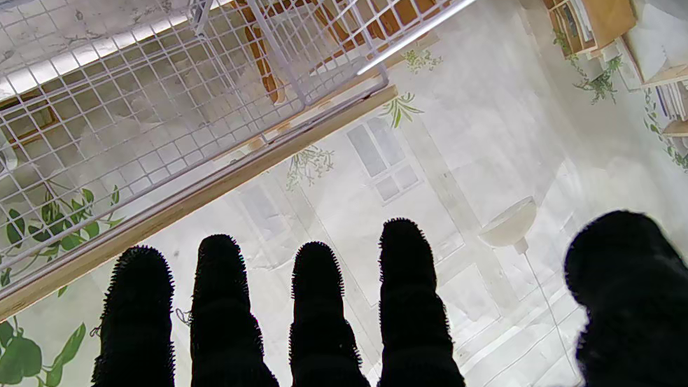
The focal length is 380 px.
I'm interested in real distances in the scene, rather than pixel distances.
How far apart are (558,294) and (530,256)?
0.103m

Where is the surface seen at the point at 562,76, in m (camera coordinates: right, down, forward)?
(0.484, -0.260, 0.865)

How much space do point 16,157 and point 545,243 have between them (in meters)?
0.967

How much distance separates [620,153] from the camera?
0.916m

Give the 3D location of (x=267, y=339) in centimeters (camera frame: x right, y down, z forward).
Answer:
(-13.1, 24.7, 64.6)

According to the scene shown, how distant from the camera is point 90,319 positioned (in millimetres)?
588

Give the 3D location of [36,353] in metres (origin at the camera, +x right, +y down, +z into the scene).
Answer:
(-0.479, 0.248, 0.570)

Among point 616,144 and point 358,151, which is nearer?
point 358,151

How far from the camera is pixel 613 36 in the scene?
0.928 metres

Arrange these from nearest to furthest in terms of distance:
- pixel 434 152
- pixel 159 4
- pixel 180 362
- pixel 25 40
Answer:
pixel 25 40 < pixel 159 4 < pixel 180 362 < pixel 434 152

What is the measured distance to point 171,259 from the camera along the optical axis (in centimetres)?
61.6

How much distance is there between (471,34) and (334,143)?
14.75 inches

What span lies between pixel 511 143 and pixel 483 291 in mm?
301

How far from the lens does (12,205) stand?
0.577 meters

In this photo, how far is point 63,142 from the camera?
1.953 ft

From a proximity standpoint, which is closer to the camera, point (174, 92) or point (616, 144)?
point (174, 92)

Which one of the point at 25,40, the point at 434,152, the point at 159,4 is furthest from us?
the point at 434,152

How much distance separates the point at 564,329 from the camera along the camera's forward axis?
0.804 metres

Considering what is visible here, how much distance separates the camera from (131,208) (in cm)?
60.7

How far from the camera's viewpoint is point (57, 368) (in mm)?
576

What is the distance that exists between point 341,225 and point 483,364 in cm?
38.6

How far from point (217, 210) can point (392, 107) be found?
368 mm

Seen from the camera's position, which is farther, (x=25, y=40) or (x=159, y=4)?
(x=159, y=4)
